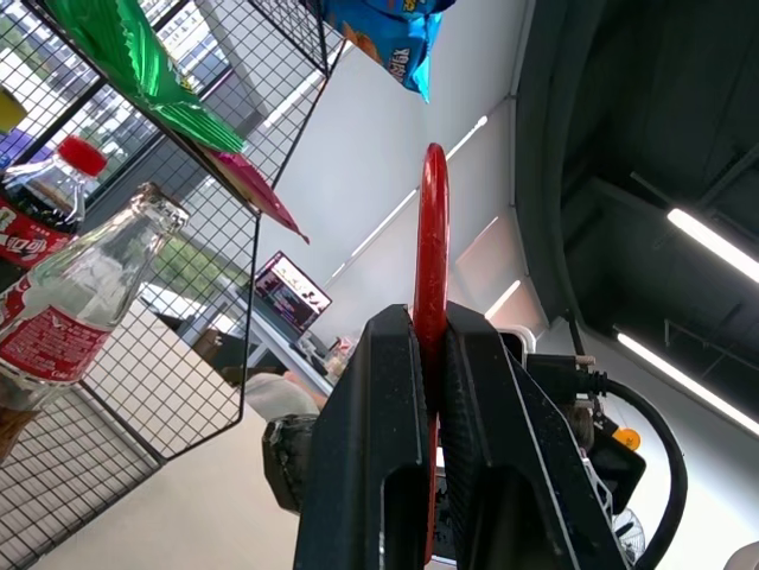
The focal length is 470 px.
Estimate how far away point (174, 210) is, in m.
0.24
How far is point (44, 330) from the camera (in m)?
0.22
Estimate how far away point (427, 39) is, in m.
0.34
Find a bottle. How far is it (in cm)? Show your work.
Pixel: (62, 311)
Edge pixels: (27, 274), (102, 344)
Size in pixels = sqrt((102 - 27)**2 + (344 - 274)**2) = 103 px
Physical size ~ 4.8 cm
Depth = focal length * physical size / size in pixels = 470 * 4.8 / 103 = 21.9 cm
